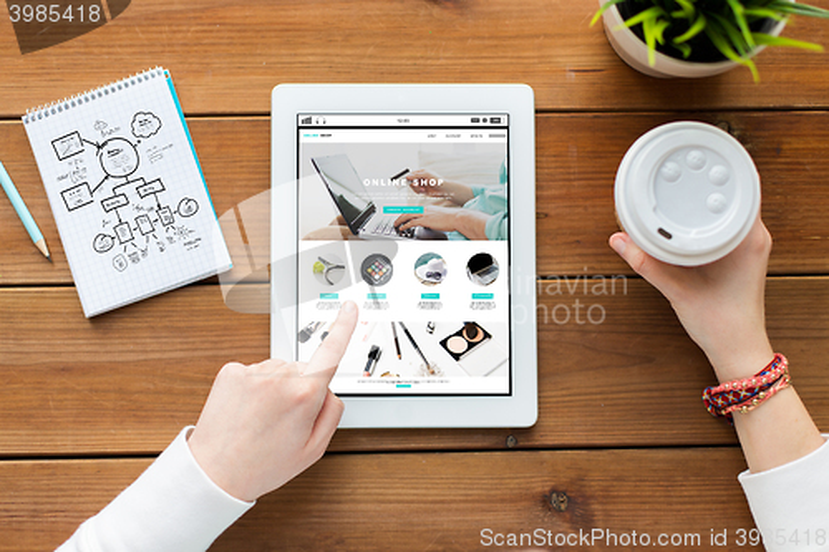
Prompt: I'm wondering whether the white tablet computer is less wide than 40 cm.
Response: yes

Prompt: Sanity check: how long is the beaded bracelet at pixel (746,390) really?
Response: 6.1 cm

Prompt: 20 cm: is the spiral notebook wider than that?
Response: no

Prompt: How much is the width of the white paper coffee cup?
Response: 9.0 cm

